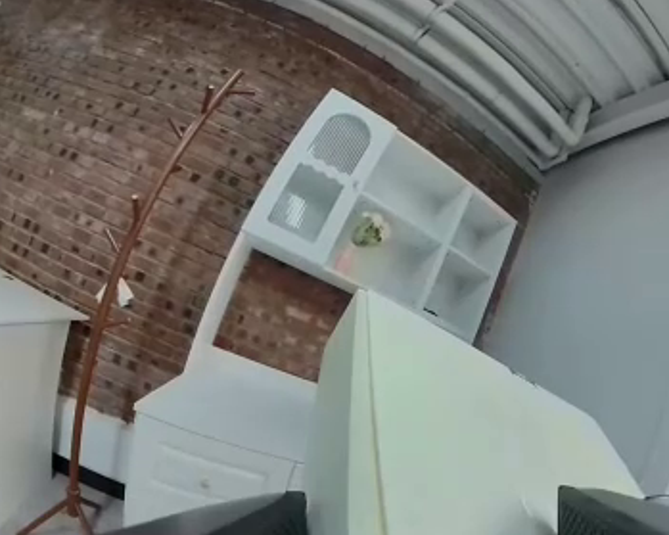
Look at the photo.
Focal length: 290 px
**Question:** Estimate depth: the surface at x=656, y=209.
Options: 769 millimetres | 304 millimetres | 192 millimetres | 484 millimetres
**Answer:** 769 millimetres

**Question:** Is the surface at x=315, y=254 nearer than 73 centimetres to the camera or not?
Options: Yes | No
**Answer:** No

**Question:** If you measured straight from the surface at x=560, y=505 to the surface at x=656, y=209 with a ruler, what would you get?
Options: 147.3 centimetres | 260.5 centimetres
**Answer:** 147.3 centimetres

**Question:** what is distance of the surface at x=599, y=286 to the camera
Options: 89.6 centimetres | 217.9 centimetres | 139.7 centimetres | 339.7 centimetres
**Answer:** 89.6 centimetres

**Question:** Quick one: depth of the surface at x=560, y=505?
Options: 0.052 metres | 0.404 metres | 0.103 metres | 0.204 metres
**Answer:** 0.052 metres

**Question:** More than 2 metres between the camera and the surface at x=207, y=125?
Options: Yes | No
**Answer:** No

